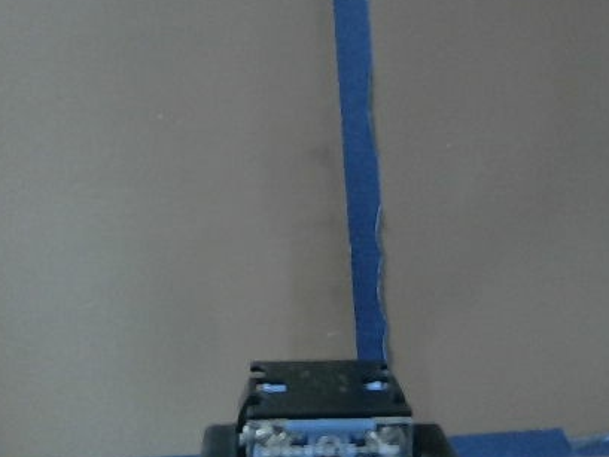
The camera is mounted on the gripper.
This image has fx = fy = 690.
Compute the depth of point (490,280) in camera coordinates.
approx. 203 millimetres
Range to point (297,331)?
approx. 203 millimetres
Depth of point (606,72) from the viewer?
approx. 197 millimetres
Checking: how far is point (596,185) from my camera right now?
approx. 201 millimetres
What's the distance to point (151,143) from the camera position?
approx. 197 millimetres
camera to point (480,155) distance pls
approx. 199 millimetres
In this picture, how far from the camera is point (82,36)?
approx. 193 millimetres
